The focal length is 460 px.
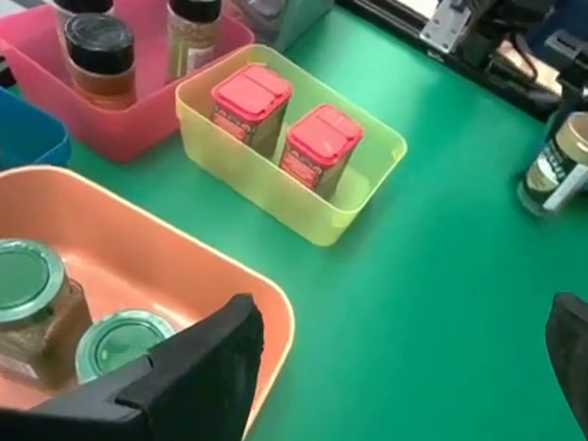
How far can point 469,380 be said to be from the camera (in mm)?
378

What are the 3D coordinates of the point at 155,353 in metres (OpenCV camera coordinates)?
(-0.022, 0.022, 0.078)

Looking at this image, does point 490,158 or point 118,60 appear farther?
point 490,158

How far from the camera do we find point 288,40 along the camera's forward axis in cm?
57.6

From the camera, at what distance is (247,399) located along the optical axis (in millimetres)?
94

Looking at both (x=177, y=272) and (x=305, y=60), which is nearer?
(x=177, y=272)

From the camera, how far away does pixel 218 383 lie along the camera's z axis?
0.082 m

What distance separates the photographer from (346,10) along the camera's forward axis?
68.1 cm

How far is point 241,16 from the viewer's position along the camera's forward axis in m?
0.520

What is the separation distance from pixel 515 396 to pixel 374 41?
0.503 metres

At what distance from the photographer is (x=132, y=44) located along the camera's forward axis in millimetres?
371

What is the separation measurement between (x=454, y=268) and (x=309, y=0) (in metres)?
0.361

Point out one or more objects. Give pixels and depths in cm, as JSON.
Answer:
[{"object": "tan-topped jar", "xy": [570, 158], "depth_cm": 45.6}]

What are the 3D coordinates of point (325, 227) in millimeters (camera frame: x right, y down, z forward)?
(28, 6, 400)

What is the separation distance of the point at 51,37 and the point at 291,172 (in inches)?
9.94

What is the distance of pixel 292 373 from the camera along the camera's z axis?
0.351m

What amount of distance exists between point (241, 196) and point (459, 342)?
242 millimetres

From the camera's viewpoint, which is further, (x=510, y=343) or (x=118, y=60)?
(x=510, y=343)
